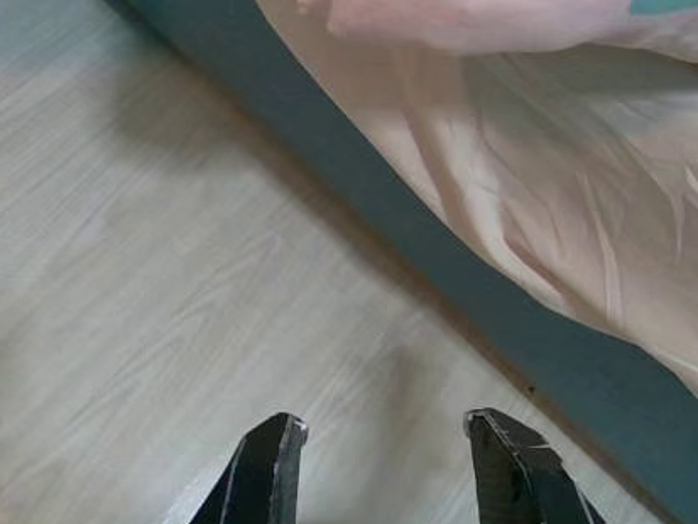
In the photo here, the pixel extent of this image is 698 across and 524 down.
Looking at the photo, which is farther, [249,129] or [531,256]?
[249,129]

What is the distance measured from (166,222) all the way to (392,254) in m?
0.254

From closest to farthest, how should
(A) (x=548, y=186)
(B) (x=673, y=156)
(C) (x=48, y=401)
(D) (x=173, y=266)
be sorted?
(B) (x=673, y=156)
(A) (x=548, y=186)
(C) (x=48, y=401)
(D) (x=173, y=266)

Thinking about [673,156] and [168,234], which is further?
[168,234]

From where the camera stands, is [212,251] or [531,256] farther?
[212,251]

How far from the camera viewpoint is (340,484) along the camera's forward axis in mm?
693

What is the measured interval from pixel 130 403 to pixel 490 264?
365 mm

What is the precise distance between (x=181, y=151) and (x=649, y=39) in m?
0.537

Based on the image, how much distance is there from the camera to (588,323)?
0.568 meters

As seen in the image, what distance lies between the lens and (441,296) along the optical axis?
2.607 feet

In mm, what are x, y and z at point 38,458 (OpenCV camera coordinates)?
(-288, 181, 610)

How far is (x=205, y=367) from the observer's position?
2.243 ft

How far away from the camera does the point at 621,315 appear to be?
1.765 ft

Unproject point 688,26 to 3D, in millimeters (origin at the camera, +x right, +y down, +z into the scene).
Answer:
(150, -104, 314)

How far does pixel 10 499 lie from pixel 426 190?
1.505 feet

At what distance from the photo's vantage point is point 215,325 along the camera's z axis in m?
0.701

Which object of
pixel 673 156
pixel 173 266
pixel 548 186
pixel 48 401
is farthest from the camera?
pixel 173 266

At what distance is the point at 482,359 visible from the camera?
31.17 inches

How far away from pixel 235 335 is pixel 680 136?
17.75 inches

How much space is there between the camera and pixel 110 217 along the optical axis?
0.705 meters

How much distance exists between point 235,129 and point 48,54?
0.698 ft

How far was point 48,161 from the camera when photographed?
70.6 centimetres

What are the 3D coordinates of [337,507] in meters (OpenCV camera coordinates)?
(-0.014, 0.252, 0.684)
